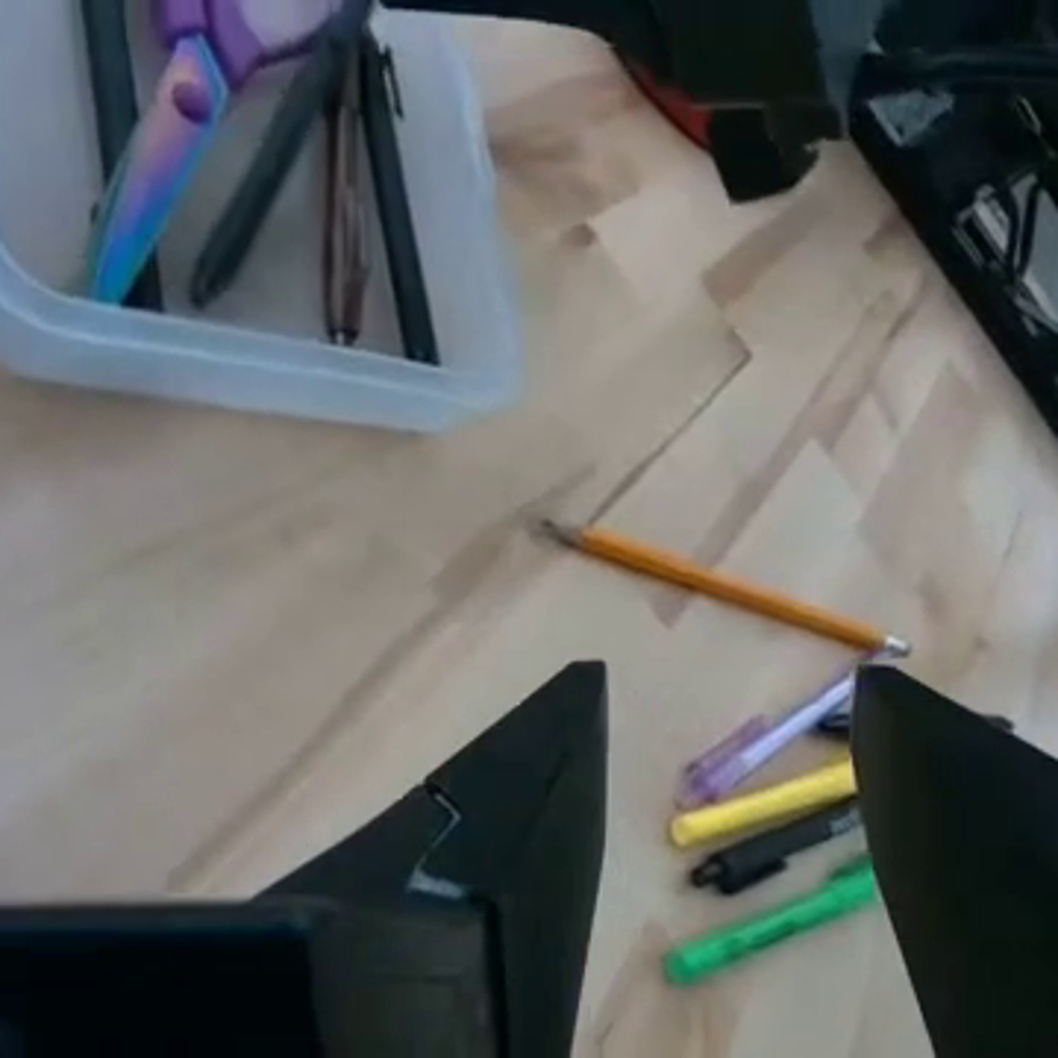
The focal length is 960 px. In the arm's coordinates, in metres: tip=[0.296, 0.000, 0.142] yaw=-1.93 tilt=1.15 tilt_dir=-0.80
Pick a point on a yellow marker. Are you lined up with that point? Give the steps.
Yellow marker: at (797, 794)
Where the gripper would land if lowered vertically: (214, 922)
Error right in the picture ≈ 0.171 m
Error up in the picture ≈ 0.066 m
Picture right, in the arm's axes = (cos(yaw), sin(yaw)) = (cos(-1.93), sin(-1.93)) = (-0.352, -0.936)
Picture up, in the arm's axes = (-sin(yaw), cos(yaw)) = (0.936, -0.352)
Move = error right * picture right + error up * picture up = 0.171 * (-0.352, -0.936) + 0.066 * (0.936, -0.352) = (0.002, -0.183) m
Target = tip + move = (0.296, 0.000) + (0.002, -0.183) = (0.298, -0.183) m
Distance to move = sqrt(0.002^2 + (-0.183)^2) = 0.183 m
Lined up (within 0.02 m)? 0.183 >= 0.02, so no
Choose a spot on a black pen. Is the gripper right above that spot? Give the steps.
Black pen: at (750, 862)
Where the gripper would land if lowered vertically: (214, 922)
Error right in the picture ≈ 0.150 m
Error up in the picture ≈ 0.040 m
Picture right, in the arm's axes = (cos(yaw), sin(yaw)) = (cos(-1.93), sin(-1.93)) = (-0.352, -0.936)
Picture up, in the arm's axes = (-sin(yaw), cos(yaw)) = (0.936, -0.352)
Move = error right * picture right + error up * picture up = 0.150 * (-0.352, -0.936) + 0.040 * (0.936, -0.352) = (-0.015, -0.154) m
Target = tip + move = (0.296, 0.000) + (-0.015, -0.154) = (0.281, -0.154) m
Distance to move = sqrt((-0.015)^2 + (-0.154)^2) = 0.155 m
Lined up (within 0.02 m)? 0.155 >= 0.02, so no
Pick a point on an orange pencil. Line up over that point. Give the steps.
Orange pencil: at (648, 559)
Where the gripper would land if lowered vertically: (214, 922)
Error right in the picture ≈ 0.106 m
Error up in the picture ≈ 0.131 m
Picture right, in the arm's axes = (cos(yaw), sin(yaw)) = (cos(-1.93), sin(-1.93)) = (-0.352, -0.936)
Picture up, in the arm's axes = (-sin(yaw), cos(yaw)) = (0.936, -0.352)
Move = error right * picture right + error up * picture up = 0.106 * (-0.352, -0.936) + 0.131 * (0.936, -0.352) = (0.085, -0.145) m
Target = tip + move = (0.296, 0.000) + (0.085, -0.145) = (0.381, -0.145) m
Distance to move = sqrt(0.085^2 + (-0.145)^2) = 0.168 m
Lined up already (within 0.02 m)? 0.168 >= 0.02, so no
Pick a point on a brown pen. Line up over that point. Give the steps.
Brown pen: at (348, 233)
Where the gripper would land if lowered vertically: (214, 922)
Error right in the picture ≈ -0.019 m (as if seen from straight overhead; perspective puts the point's pixel right of the landing spot)
Error up in the picture ≈ 0.187 m
Picture right, in the arm's axes = (cos(yaw), sin(yaw)) = (cos(-1.93), sin(-1.93)) = (-0.352, -0.936)
Picture up, in the arm's axes = (-sin(yaw), cos(yaw)) = (0.936, -0.352)
Move = error right * picture right + error up * picture up = -0.019 * (-0.352, -0.936) + 0.187 * (0.936, -0.352) = (0.182, -0.048) m
Target = tip + move = (0.296, 0.000) + (0.182, -0.048) = (0.478, -0.048) m
Distance to move = sqrt(0.182^2 + (-0.048)^2) = 0.188 m
Lined up already (within 0.02 m)? 0.188 >= 0.02, so no
